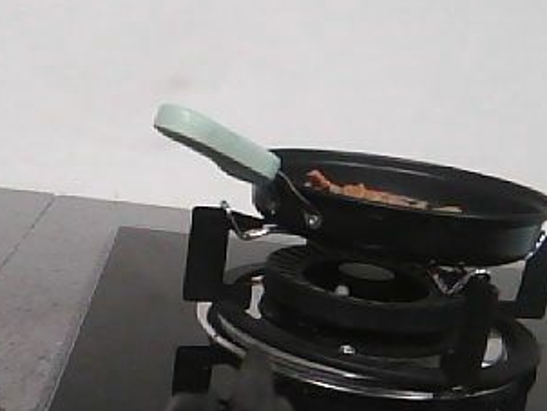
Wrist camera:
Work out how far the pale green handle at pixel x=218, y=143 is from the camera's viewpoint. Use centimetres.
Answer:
Roughly 36.8 cm.
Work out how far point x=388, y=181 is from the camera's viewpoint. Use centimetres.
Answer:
Roughly 54.1 cm.
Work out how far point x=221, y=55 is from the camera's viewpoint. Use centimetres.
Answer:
Roughly 71.5 cm.
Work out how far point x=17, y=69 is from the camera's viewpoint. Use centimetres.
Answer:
Roughly 70.5 cm.
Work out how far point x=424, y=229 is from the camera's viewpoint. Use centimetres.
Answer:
Roughly 39.8 cm.
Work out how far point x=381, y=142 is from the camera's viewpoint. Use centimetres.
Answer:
Roughly 74.2 cm.
